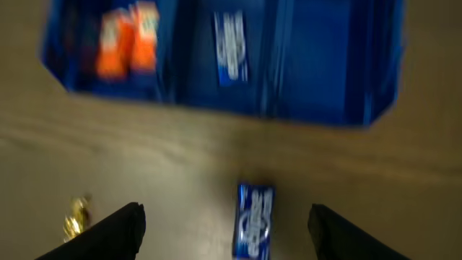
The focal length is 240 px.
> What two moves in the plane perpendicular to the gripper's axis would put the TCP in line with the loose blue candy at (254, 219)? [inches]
0.9 inches to the right, 4.3 inches down
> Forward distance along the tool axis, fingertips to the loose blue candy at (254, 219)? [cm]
8.9 centimeters
